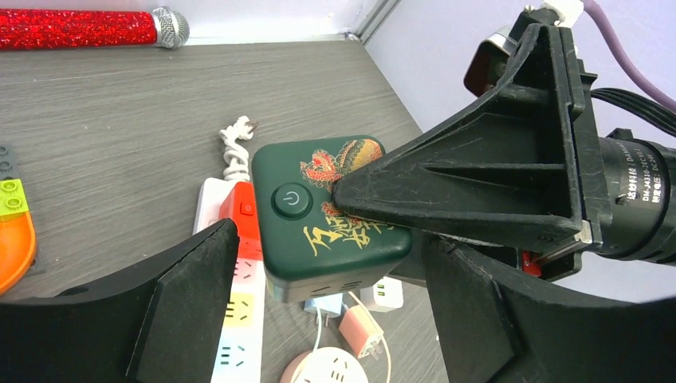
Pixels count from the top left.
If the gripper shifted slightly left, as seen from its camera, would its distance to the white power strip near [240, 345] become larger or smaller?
smaller

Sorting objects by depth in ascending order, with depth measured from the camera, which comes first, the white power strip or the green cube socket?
the green cube socket

